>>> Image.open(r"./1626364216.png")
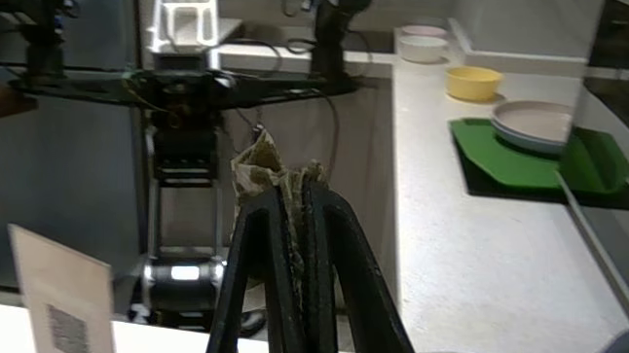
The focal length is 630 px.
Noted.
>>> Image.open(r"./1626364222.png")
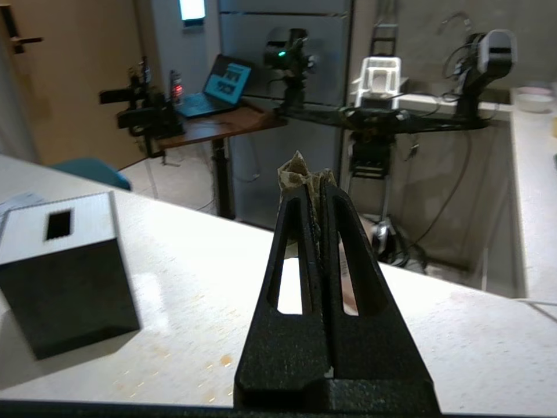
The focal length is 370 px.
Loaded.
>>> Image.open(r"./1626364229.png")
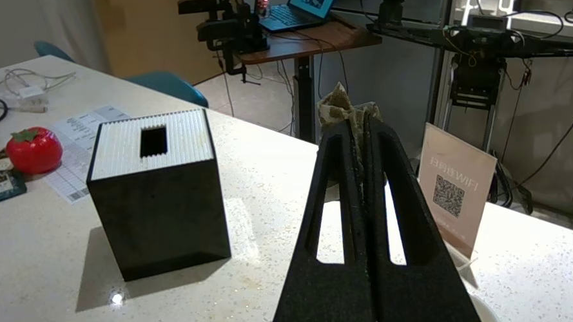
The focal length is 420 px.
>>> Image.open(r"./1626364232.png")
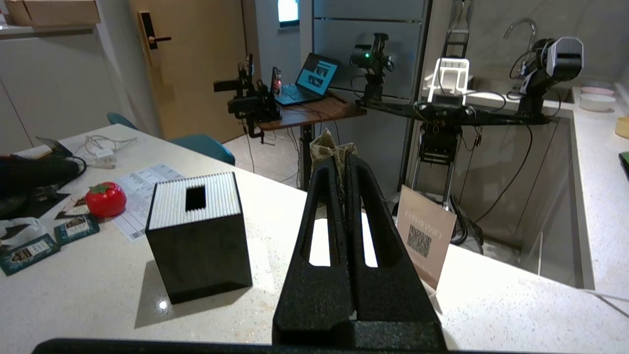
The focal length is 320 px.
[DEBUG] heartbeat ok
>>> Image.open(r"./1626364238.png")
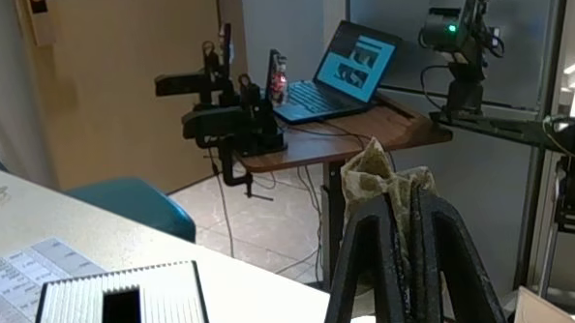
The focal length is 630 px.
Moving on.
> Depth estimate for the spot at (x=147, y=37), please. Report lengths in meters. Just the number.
2.82
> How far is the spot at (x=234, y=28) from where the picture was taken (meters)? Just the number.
3.19
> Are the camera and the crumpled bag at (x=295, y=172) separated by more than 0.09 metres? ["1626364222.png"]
Yes
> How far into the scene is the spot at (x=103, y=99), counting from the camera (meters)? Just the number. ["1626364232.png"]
2.03
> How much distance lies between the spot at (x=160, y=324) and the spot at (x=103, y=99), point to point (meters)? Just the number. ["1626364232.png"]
2.07
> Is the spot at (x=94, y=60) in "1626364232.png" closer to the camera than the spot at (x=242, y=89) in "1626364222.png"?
No
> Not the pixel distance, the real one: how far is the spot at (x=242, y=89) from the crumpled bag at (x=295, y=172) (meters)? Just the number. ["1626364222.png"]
1.51
